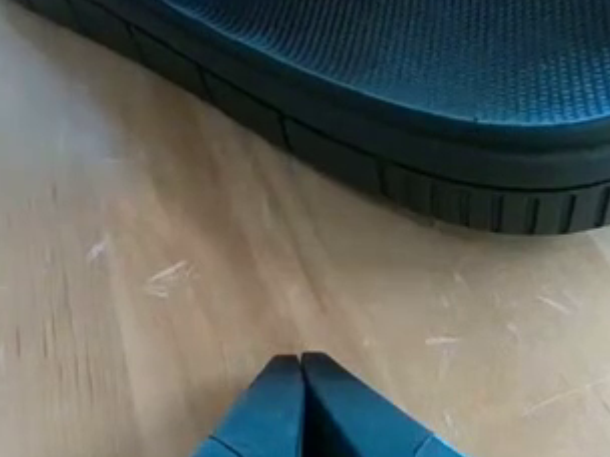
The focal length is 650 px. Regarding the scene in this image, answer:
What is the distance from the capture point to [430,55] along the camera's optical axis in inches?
4.83

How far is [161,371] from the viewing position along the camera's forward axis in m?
0.113

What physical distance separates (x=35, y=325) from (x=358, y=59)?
0.079 metres

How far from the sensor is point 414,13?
132 mm

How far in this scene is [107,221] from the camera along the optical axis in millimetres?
136

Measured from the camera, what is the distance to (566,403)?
4.13 inches

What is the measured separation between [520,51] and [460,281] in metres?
0.042

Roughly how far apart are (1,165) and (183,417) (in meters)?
0.081

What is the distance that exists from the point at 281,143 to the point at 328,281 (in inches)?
1.30

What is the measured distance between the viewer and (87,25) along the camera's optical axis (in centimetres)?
16.9

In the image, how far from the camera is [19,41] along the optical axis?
0.179m

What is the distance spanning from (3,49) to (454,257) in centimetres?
13.6

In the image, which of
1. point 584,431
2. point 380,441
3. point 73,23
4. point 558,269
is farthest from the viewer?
point 73,23

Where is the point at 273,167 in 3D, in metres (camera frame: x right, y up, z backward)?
(-0.007, 0.013, -0.143)

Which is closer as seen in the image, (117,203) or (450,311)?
(450,311)

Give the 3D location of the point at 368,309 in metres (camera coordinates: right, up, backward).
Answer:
(0.011, -0.015, -0.120)

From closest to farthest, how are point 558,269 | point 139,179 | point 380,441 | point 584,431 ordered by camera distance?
point 380,441 < point 584,431 < point 558,269 < point 139,179

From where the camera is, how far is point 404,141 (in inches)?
4.54

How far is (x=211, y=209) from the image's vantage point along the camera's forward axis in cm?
13.7

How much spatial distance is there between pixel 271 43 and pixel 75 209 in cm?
5.5

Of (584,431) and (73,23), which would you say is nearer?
(584,431)

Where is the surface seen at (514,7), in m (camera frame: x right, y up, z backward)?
(0.039, 0.041, -0.129)

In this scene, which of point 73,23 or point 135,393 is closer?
point 135,393
